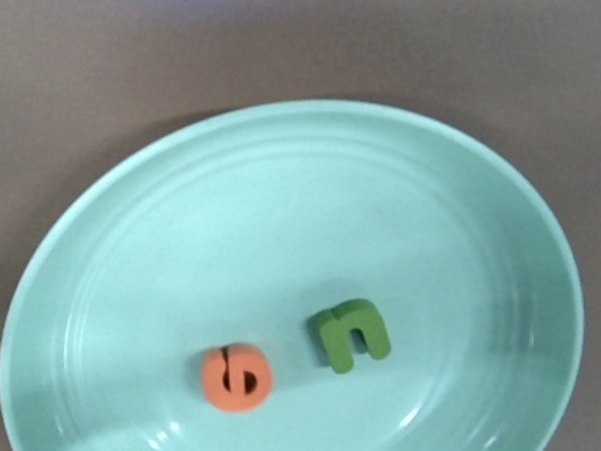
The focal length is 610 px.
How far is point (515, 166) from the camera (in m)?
0.211
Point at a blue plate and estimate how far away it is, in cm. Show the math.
Location: (261, 217)
Opposite edges: (8, 430), (571, 258)
Span in pixels = √((571 - 8)² + (430 - 258)²) = 589 px
Physical span ≈ 19.3 cm
Distance = focal length × physical span / span in pixels = 610 × 19.3 / 589 = 20.0 cm
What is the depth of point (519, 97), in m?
0.200
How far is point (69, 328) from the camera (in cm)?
19.8
